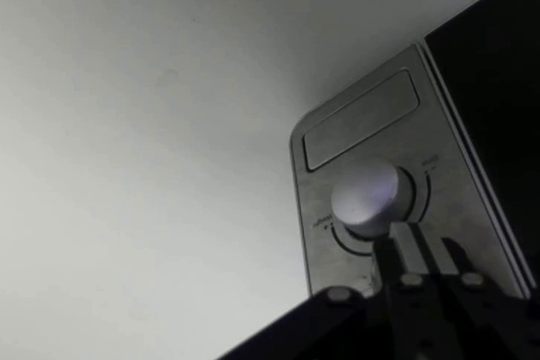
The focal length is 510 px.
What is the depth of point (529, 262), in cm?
15.7
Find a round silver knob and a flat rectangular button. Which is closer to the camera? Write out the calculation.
Round silver knob: pixel (369, 196), depth ≈ 19.3 cm
Flat rectangular button: pixel (361, 121), depth ≈ 23.0 cm
Depths: 19.3 < 23.0
Closer: round silver knob
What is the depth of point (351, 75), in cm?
25.4
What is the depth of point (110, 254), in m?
0.347
